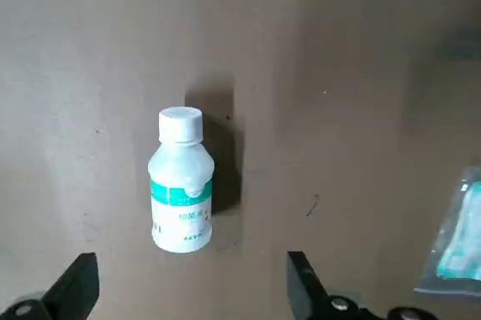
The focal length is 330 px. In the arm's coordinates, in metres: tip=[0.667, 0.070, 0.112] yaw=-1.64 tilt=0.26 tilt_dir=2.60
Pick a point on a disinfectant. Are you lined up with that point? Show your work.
Disinfectant: at (180, 186)
Spot straight below the gripper: (214, 179)
Offset right in the image: about -0.021 m
Offset up in the image: about 0.003 m
Image right, in the arm's axes = (cos(yaw), sin(yaw)) = (cos(-1.64), sin(-1.64)) = (-0.069, -0.998)
Image up, in the arm's axes = (-sin(yaw), cos(yaw)) = (0.998, -0.069)
Move = offset right * image right + offset up * image up = -0.021 * (-0.069, -0.998) + 0.003 * (0.998, -0.069) = (0.004, 0.021) m
New position = tip + move = (0.667, 0.070) + (0.004, 0.021) = (0.671, 0.091) m
Distance to move = sqrt(0.004^2 + 0.021^2) = 0.021 m
Lined up (within 0.02 m)? 0.021 >= 0.02, so no
